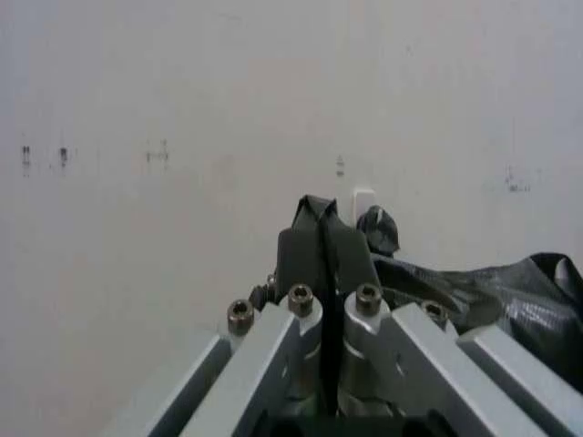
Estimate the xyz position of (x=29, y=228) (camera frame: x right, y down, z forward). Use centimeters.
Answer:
(-25.7, 0.6, 29.0)

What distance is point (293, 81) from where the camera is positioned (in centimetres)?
45.0

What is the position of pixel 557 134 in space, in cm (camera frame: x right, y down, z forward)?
(80.2, -19.3, 87.8)

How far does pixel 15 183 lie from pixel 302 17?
0.40 metres

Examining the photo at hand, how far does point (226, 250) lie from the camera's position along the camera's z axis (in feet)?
1.27

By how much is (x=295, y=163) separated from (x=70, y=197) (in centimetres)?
27.9

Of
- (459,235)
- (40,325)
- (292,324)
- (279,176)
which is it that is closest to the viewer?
(292,324)

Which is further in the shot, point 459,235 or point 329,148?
point 459,235

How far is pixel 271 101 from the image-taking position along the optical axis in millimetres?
429

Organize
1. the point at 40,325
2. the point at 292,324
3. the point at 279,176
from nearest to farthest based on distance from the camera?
the point at 292,324
the point at 40,325
the point at 279,176

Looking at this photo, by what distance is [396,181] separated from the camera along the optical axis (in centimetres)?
54.8

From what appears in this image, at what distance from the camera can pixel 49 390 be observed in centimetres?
29.1

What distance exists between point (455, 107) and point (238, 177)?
52.5cm

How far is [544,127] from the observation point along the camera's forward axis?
2.758ft

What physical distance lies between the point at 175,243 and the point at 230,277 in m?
0.08

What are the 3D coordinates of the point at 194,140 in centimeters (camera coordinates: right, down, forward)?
(-12.0, -7.5, 37.3)

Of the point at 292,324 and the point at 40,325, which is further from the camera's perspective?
the point at 40,325

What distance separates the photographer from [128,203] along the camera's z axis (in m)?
0.33

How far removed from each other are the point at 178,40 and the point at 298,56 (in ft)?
0.58

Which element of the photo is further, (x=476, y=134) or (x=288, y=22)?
(x=476, y=134)

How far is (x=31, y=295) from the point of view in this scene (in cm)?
28.8

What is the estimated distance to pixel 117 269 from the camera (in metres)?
0.33

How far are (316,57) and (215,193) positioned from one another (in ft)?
0.78
